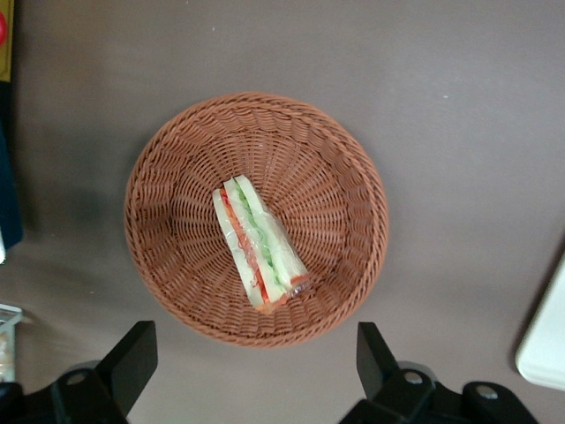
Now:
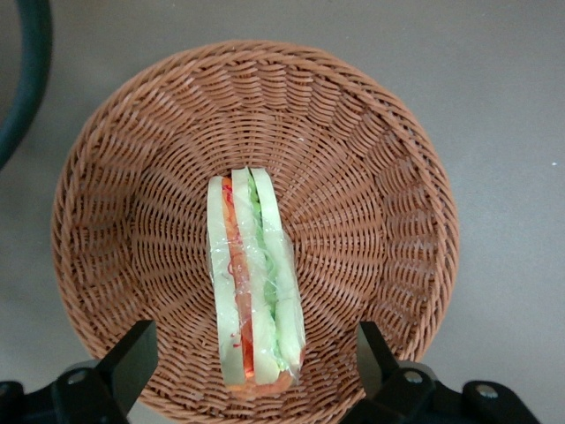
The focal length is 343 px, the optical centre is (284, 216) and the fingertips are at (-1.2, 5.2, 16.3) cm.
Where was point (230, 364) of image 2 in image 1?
[254, 296]
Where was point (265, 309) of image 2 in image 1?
[264, 262]
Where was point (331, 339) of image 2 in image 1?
[330, 268]
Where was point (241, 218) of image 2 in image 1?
[237, 212]
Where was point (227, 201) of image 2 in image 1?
[226, 204]
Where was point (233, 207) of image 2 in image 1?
[231, 207]
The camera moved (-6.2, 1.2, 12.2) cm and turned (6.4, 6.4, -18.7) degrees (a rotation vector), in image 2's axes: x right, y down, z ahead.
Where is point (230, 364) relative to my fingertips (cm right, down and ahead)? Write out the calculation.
In image 1: (254, 296)
Lens distortion: small
Corrected for the turn = (254, 296) rotated by (-6.4, -6.4, 18.7) degrees = (182, 318)
Parallax in x = 182 - 230 = -48 px
Pixels from centre = 182 - 284 = -102 px
Depth = (focal length × move right - pixels from centre × move ahead) / parallax = (343 × (-6.2) - (-102) × 12.2) / (-48) = (-2126.6 - (-1244.4)) / (-48) = -882.2 / (-48) = 18.4 cm
Right of the camera = (x - centre x) × depth / focal length = (230 - 284) × 18.4 / 343 = -2.9 cm
Down from the camera = (y - centre y) × depth / focal length = (364 - 216) × 18.4 / 343 = 7.9 cm
Offset = (right, down, depth) - fingertips = (-2.9, 7.9, 18.4) - (-1.2, 5.2, 16.3) = (-1.7, 2.7, 2.1) cm
Would the fingertips close on that exact spot? no
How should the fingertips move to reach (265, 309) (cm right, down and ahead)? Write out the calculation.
In image 1: (264, 262)
Lens distortion: small
Corrected for the turn = (264, 262) rotated by (-6.4, -6.4, 18.7) degrees = (204, 287)
Parallax in x = 204 - 265 = -61 px
Pixels from centre = 204 - 284 = -80 px
Depth = (focal length × move right - pixels from centre × move ahead) / parallax = (343 × (-6.2) - (-80) × 12.2) / (-61) = (-2126.6 - (-976)) / (-61) = -1150.6 / (-61) = 18.9 cm
Right of the camera = (x - centre x) × depth / focal length = (265 - 284) × 18.9 / 343 = -1.0 cm
Down from the camera = (y - centre y) × depth / focal length = (309 - 216) × 18.9 / 343 = 5.1 cm
Offset = (right, down, depth) - fingertips = (-1.0, 5.1, 18.9) - (-1.2, 5.2, 16.3) = (0.2, -0.1, 2.6) cm
Would the fingertips close on that exact spot? no
